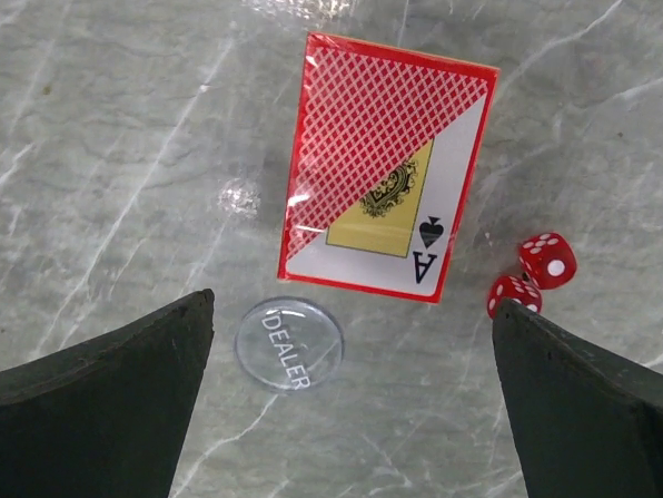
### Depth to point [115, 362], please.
3.8 inches.

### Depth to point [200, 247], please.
8.3 inches.

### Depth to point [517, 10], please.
6.5 inches.

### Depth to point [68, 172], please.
8.0 inches.

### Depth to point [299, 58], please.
7.0 inches.

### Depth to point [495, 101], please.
7.0 inches.

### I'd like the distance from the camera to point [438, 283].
7.3 inches.

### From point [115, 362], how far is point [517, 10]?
6.6 inches.

